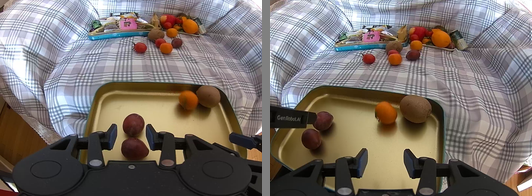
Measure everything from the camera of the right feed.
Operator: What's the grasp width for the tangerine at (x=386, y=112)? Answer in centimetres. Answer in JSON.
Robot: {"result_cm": 4.6}
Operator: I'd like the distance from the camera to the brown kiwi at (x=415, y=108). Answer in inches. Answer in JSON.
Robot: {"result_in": 9.4}
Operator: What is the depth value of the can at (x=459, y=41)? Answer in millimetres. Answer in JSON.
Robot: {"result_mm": 471}
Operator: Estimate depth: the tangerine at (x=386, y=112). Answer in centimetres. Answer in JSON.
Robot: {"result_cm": 24.1}
